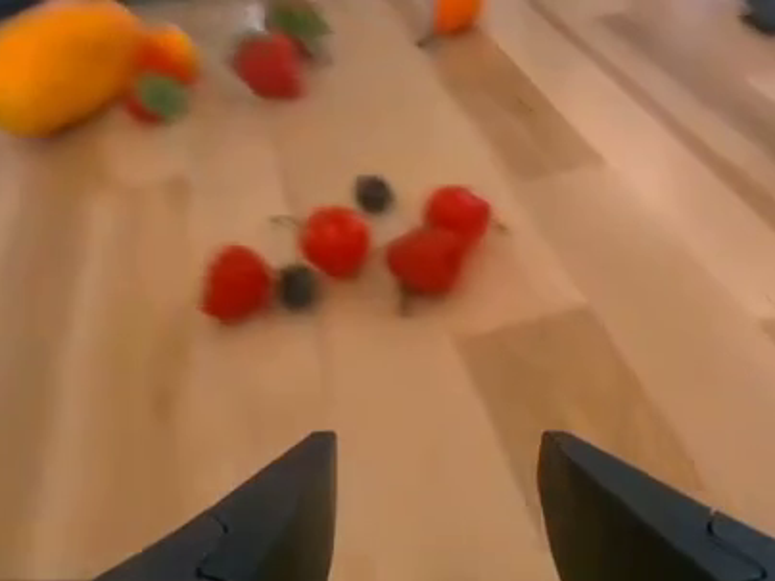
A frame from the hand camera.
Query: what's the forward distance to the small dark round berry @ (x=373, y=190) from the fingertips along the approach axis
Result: I'd say 15.8 cm.
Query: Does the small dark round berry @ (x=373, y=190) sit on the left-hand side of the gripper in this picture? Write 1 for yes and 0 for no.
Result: 1
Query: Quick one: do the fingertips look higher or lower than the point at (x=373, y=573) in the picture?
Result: In the picture, the fingertips appear higher than the point at (x=373, y=573).
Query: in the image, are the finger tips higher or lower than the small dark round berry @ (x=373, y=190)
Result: In the image, the finger tips appear lower than the small dark round berry @ (x=373, y=190).
